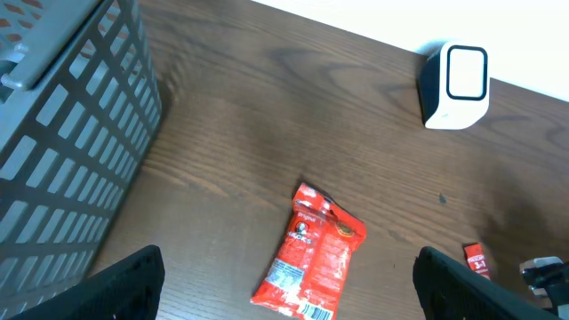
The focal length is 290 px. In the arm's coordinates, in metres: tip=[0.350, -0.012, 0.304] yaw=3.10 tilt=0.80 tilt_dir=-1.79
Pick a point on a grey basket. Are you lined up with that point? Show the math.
Grey basket: pixel (82, 106)
Going straight down, the gripper lands at: (243, 259)
Error right in the picture ≈ -0.128 m
Error up in the picture ≈ 0.101 m
Picture right, in the arm's axes = (cos(yaw), sin(yaw)) = (cos(3.10), sin(3.10)) = (-0.999, 0.042)
Picture up, in the arm's axes = (-sin(yaw), cos(yaw)) = (-0.042, -0.999)
Move = error right × picture right + error up × picture up = -0.128 × (-0.999, 0.042) + 0.101 × (-0.042, -0.999) = (0.124, -0.106) m
Goal = tip + move = (0.350, -0.012) + (0.124, -0.106) = (0.474, -0.118) m
Distance to move = √(0.124² + (-0.106)²) = 0.163 m
Lined up (within 0.02 m)? 0.163 ≥ 0.02, so no
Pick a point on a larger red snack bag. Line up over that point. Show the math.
Larger red snack bag: pixel (299, 292)
Going straight down, the gripper lands at: (243, 259)
Error right in the picture ≈ 0.070 m
Error up in the picture ≈ -0.038 m
Picture right, in the arm's axes = (cos(yaw), sin(yaw)) = (cos(3.10), sin(3.10)) = (-0.999, 0.042)
Picture up, in the arm's axes = (-sin(yaw), cos(yaw)) = (-0.042, -0.999)
Move = error right × picture right + error up × picture up = 0.070 × (-0.999, 0.042) + (-0.038) × (-0.042, -0.999) = (-0.068, 0.041) m
Goal = tip + move = (0.350, -0.012) + (-0.068, 0.041) = (0.282, 0.029) m
Distance to move = √((-0.068)² + 0.041²) = 0.079 m
Lined up to begin with (within 0.02 m)? 0.079 ≥ 0.02, so no
